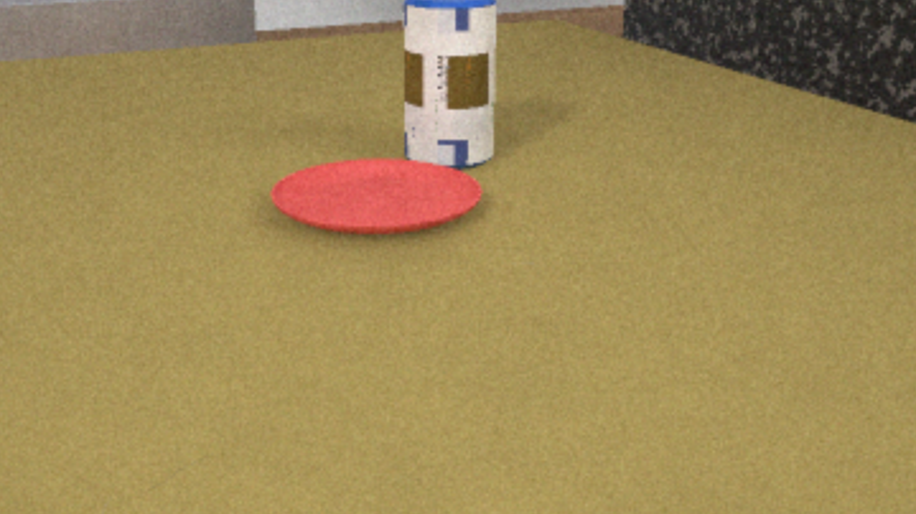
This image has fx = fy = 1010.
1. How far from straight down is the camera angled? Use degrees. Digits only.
67
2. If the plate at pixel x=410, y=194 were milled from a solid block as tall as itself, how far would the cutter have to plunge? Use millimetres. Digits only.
9
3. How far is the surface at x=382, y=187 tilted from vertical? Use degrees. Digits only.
89
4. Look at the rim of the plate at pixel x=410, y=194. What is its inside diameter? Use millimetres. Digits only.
132
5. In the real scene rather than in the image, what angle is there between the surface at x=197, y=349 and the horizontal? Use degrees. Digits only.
0
